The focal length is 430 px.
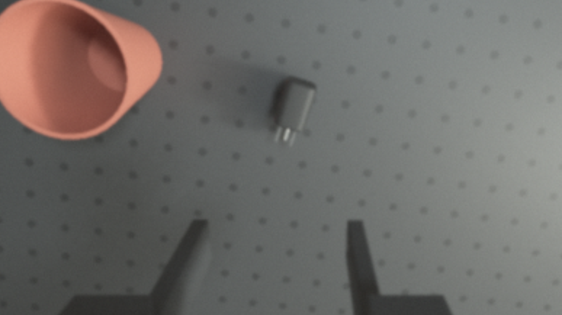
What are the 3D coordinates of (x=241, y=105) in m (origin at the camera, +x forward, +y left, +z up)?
(0.385, 0.033, 0.046)

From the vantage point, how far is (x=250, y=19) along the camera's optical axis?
1.192 feet

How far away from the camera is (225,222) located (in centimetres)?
42.0

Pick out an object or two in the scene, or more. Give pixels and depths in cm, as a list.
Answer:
- plug (295, 106): 34.4 cm
- cup (68, 66): 35.3 cm

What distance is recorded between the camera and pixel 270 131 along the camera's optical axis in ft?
1.282

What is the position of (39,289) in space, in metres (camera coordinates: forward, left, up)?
(0.451, 0.233, -0.129)

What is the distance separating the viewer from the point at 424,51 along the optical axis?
14.25 inches

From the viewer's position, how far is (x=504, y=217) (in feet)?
1.321

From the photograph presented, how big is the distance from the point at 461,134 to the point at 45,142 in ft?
1.219

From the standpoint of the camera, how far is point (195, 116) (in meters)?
0.391

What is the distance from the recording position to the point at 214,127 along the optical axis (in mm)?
393

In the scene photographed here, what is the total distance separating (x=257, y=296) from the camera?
442 mm
